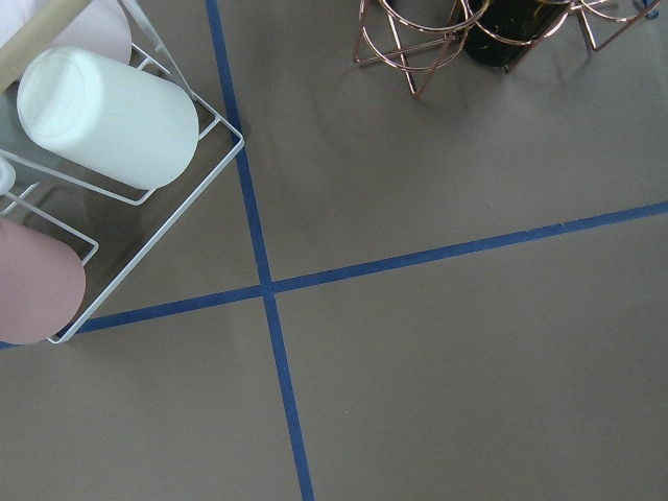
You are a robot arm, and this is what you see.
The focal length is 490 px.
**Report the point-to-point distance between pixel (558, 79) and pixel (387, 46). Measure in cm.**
15.9 cm

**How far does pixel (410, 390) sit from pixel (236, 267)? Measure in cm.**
18.2 cm

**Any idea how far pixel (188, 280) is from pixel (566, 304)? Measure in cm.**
32.8 cm

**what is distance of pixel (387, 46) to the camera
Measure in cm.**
43.4 cm

